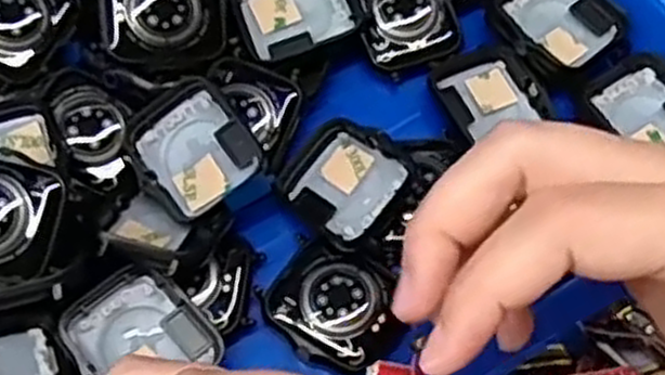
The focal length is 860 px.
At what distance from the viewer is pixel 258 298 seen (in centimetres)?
27.1

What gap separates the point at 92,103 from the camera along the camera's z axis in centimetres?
28.7

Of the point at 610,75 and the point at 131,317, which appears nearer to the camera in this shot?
the point at 131,317

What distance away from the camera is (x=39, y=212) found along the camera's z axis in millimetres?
247

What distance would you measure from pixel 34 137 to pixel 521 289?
0.170 metres

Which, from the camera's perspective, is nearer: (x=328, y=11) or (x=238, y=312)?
(x=238, y=312)

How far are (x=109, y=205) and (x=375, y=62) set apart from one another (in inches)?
4.13

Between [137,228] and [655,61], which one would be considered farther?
[655,61]

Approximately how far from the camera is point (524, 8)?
1.032ft

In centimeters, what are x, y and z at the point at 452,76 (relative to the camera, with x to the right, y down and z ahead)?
(4.3, -3.9, 30.8)

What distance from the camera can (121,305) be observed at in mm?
258

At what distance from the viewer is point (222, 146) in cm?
28.0

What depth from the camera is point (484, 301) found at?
0.176 metres

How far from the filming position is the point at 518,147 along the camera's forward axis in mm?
194

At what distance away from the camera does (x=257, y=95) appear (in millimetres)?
288

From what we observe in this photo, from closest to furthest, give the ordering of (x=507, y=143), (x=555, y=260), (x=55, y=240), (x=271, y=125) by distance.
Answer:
(x=555, y=260) < (x=507, y=143) < (x=55, y=240) < (x=271, y=125)

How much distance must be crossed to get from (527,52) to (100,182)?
0.500ft

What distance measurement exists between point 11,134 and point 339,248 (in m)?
0.110

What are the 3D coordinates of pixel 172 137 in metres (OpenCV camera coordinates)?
(-0.053, -0.016, 0.285)

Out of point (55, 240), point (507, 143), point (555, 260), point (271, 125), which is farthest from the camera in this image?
point (271, 125)

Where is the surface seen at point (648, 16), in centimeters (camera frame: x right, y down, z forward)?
(11.2, -6.0, 30.5)

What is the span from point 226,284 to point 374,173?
6.0 centimetres

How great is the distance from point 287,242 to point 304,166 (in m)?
0.028
